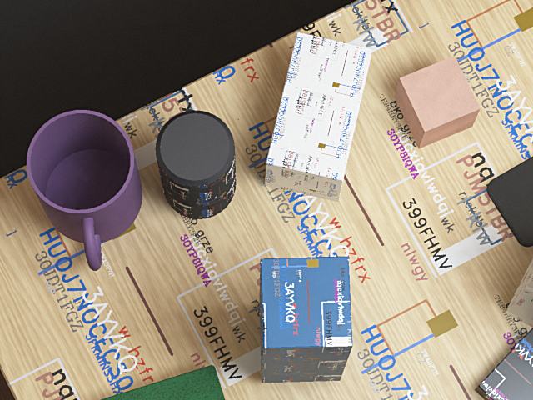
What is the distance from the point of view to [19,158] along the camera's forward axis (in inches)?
89.71

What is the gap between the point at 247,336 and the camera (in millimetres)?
1454

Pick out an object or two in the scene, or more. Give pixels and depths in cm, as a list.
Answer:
- block (436, 102): 145.3 cm
- box (305, 318): 126.9 cm

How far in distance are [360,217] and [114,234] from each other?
22.0cm

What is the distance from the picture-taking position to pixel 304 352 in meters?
1.286

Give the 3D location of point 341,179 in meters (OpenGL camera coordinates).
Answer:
(0.064, 0.017, -1.413)

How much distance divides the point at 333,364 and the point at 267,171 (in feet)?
0.622

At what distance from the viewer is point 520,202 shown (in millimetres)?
1478

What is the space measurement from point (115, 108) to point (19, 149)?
146 mm

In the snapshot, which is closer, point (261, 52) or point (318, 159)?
point (318, 159)

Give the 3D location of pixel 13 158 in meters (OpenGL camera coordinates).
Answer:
(-0.347, 0.057, -2.266)

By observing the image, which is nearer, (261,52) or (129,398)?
(129,398)

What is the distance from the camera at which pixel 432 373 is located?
1447 millimetres

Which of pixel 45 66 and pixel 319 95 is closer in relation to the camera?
pixel 319 95

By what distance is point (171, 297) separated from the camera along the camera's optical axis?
1.462 metres

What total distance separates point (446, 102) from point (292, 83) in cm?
13.8

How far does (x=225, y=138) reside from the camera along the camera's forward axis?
1372 millimetres

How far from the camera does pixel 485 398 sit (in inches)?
56.57
